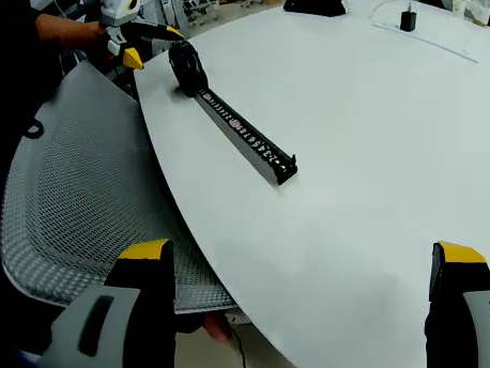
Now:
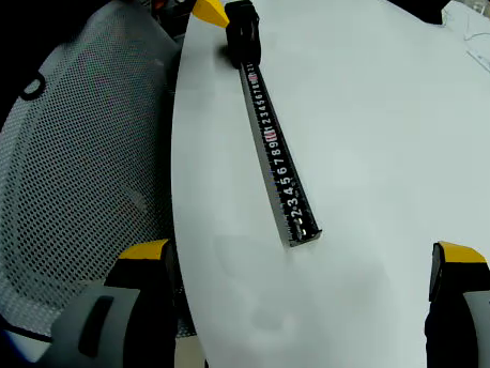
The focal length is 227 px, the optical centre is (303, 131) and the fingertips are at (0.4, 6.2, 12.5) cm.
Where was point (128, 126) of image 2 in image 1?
[117, 154]
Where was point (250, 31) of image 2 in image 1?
[194, 62]
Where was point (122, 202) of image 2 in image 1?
[130, 208]
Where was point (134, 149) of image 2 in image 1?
[126, 170]
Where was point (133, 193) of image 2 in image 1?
[137, 201]
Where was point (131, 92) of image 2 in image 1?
[111, 129]
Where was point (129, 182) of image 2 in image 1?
[131, 193]
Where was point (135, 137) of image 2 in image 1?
[124, 162]
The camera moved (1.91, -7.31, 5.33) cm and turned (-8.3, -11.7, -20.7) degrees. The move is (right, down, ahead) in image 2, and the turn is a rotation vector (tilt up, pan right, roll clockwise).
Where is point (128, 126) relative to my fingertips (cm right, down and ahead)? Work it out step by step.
Match in image 1: (117, 154)
Lens distortion: too large to triangulate
Depth by eye: about 19.8 cm
Right of the camera: about -19.4 cm
Down from the camera: about -0.6 cm
From the fingertips = (right, down, depth) - fingertips = (-19.4, -0.6, 19.8) - (0.4, 6.2, 12.5) = (-19.8, -6.8, 7.3) cm
Between the fingers? no
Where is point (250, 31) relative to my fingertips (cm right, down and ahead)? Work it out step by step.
Match in image 1: (194, 62)
Lens distortion: too large to triangulate
Depth by eye: about 28.1 cm
Right of the camera: about -7.1 cm
Down from the camera: about -13.7 cm
From the fingertips = (right, down, depth) - fingertips = (-7.1, -13.7, 28.1) - (0.4, 6.2, 12.5) = (-7.5, -19.9, 15.6) cm
Between the fingers? no
